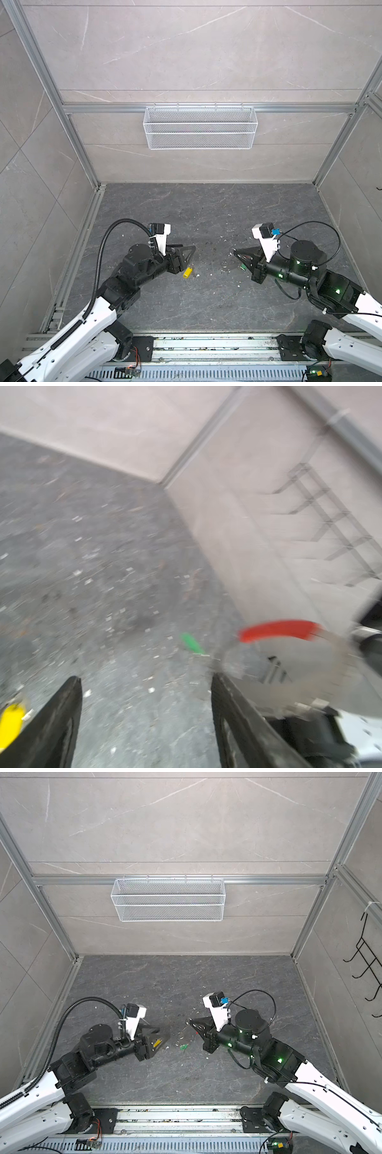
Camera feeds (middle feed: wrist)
- i need the depth for pixel (202, 511)
Give it in cm. Format: JSON
- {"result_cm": 84.9}
- the depth at the green key @ (191, 642)? Give it in cm. Format: JSON
- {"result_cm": 49.5}
- For pixel (328, 522) and pixel (207, 558), which is farther from the camera? Format: JSON
- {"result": "pixel (207, 558)"}
- Please identify which of pixel (140, 549) and pixel (219, 422) is nearest the camera. Format: JSON
- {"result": "pixel (140, 549)"}
- how far away is pixel (328, 489) from the camera in this shot
Give it in cm. Format: JSON
- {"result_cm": 66.4}
- What's the length of the vector from pixel (219, 422) to the green key @ (191, 642)? Give it in cm. Format: JSON
- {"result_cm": 70.3}
